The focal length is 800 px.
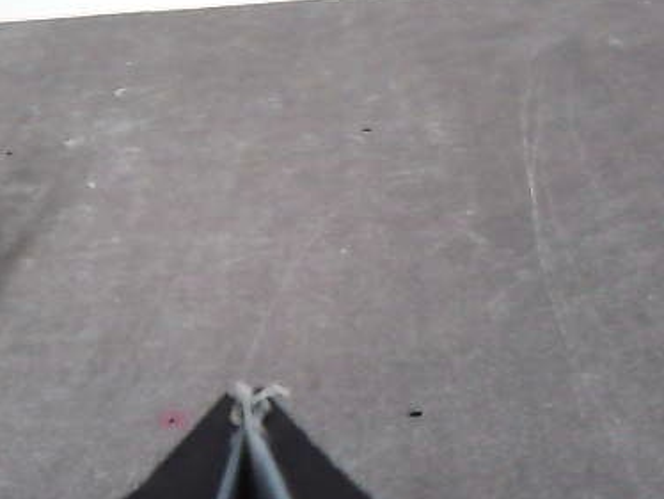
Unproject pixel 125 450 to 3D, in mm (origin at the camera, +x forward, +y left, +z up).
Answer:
(280, 74, -72)

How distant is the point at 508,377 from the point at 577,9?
17.35 inches

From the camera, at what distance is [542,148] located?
0.462 meters

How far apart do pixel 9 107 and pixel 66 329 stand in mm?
266

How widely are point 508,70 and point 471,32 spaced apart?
0.080m

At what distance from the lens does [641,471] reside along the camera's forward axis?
0.271 m

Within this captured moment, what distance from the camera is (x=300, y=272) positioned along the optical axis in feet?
1.209

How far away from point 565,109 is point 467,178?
0.106 m

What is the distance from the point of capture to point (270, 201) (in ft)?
1.386

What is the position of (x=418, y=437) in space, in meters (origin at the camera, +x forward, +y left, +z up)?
(0.284, -0.030, -0.066)

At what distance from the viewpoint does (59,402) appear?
0.984ft

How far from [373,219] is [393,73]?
0.634 ft

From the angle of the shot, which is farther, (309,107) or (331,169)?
(309,107)

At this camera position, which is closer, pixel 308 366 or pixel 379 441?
pixel 379 441

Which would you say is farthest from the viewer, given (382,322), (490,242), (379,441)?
(490,242)

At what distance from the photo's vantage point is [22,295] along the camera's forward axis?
35.8 centimetres

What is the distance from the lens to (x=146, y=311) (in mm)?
346

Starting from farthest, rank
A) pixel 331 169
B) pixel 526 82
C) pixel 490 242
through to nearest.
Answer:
pixel 526 82 → pixel 331 169 → pixel 490 242

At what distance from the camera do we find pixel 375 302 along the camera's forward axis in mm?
348

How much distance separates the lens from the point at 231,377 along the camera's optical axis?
1.019ft

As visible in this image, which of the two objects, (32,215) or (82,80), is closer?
(32,215)

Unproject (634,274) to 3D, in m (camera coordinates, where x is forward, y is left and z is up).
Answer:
(0.361, -0.129, -0.011)

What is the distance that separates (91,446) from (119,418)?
0.051 ft
